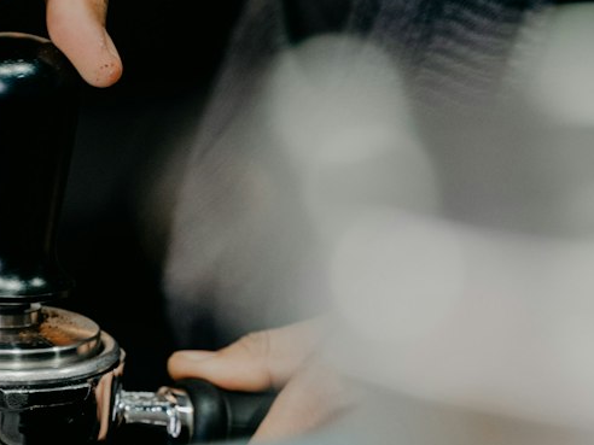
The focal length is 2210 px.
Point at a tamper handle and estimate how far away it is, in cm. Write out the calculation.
Location: (7, 167)
Endpoints: (5, 303), (13, 31)
Apparent span = sqrt((13 - 5)**2 + (303 - 31)**2) = 272 px
Actual span ~ 7.5 cm
Distance = focal length * actual span / apparent span = 2210 * 7.5 / 272 = 60.9 cm
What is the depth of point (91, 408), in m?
0.582
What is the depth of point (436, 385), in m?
0.422
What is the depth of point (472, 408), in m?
0.419
